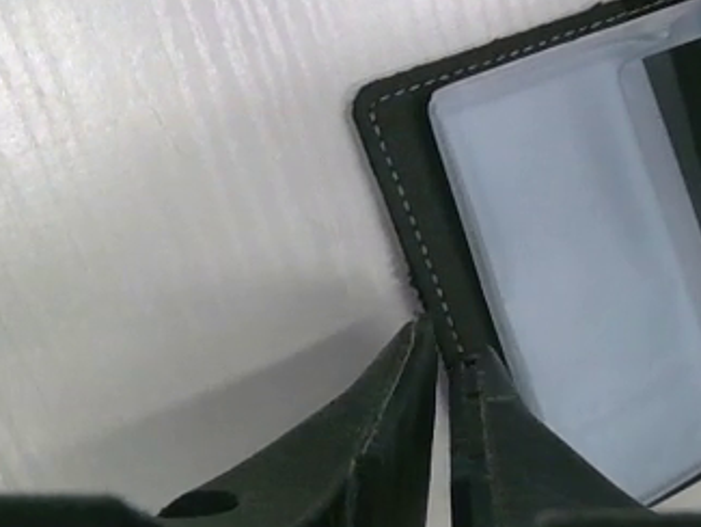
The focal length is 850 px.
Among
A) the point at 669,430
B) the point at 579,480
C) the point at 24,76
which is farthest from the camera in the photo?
the point at 669,430

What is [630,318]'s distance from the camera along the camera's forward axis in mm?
170

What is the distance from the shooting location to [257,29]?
15.1 cm

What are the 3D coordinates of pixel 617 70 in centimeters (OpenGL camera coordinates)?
(5.3, 3.9, -16.2)

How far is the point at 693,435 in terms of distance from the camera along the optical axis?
0.177m

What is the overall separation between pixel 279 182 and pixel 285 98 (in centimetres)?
1.5

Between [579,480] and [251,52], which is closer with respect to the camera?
[579,480]

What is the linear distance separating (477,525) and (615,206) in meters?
0.109

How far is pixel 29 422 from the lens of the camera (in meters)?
0.155

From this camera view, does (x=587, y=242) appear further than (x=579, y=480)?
Yes

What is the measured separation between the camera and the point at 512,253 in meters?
0.164

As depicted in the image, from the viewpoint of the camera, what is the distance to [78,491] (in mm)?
158

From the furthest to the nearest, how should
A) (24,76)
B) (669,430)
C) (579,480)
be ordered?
(669,430), (24,76), (579,480)

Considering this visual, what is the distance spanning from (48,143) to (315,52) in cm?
4.8

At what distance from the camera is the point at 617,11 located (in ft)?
0.530

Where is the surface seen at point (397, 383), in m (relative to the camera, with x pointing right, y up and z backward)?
(0.007, -0.017, -0.123)

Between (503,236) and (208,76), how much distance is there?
62 mm

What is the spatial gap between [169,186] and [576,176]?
0.077 m

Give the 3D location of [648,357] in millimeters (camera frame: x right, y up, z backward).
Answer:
(63, -20, -172)

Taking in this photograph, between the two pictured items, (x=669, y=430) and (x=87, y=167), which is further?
(x=669, y=430)

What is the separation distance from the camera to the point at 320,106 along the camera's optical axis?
0.509ft

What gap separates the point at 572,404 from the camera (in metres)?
0.170

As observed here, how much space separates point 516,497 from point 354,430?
0.028m
